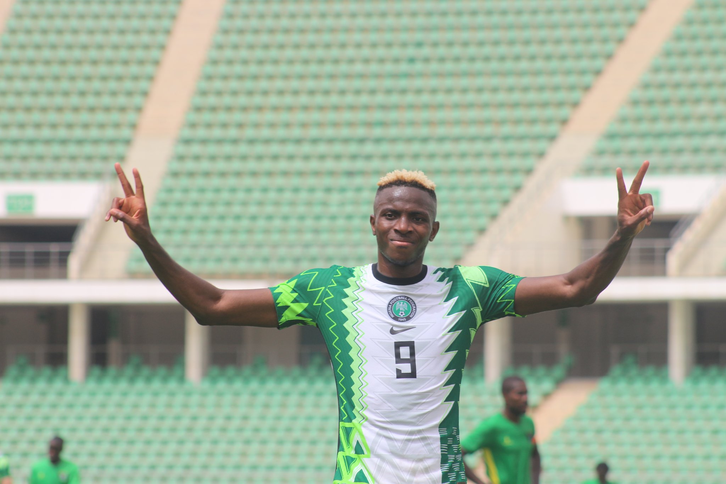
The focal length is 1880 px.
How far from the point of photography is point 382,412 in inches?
223

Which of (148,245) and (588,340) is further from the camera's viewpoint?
(588,340)

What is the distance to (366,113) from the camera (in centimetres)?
4000

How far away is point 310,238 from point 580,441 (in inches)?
332

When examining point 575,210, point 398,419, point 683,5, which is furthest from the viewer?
point 683,5

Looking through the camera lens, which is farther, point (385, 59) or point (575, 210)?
point (385, 59)

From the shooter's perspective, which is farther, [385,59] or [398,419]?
[385,59]

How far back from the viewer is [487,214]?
36.2 m

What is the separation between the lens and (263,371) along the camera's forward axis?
35.1 meters

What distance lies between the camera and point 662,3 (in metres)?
41.3

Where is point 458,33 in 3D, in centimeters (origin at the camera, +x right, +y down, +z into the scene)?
(214, -464, 4197)

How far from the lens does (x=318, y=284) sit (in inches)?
239

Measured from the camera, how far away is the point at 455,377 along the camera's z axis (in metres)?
5.82

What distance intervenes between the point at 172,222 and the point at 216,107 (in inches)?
183

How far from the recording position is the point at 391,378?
18.7 ft

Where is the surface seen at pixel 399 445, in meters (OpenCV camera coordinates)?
(0.11, 0.61, 5.62)

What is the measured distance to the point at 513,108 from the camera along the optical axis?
3922 centimetres

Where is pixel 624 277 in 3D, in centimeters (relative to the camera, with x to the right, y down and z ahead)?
(450, 60, 3234)

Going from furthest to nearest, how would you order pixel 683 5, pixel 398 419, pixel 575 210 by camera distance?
pixel 683 5
pixel 575 210
pixel 398 419

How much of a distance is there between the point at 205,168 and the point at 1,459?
65.6 feet

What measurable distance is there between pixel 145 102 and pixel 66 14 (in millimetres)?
4193

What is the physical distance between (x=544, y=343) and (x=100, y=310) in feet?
31.9

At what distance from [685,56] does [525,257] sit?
8.02m
